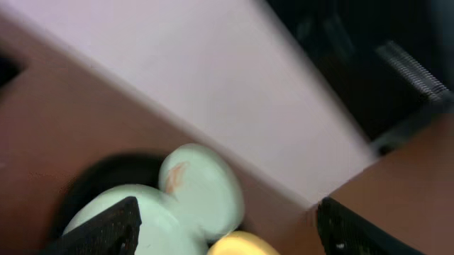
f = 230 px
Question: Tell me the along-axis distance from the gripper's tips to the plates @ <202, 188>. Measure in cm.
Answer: 30.8

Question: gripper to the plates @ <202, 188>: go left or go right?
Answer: left

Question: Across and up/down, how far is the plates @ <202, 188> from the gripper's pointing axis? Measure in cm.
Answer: left by 5.5, down by 25.4

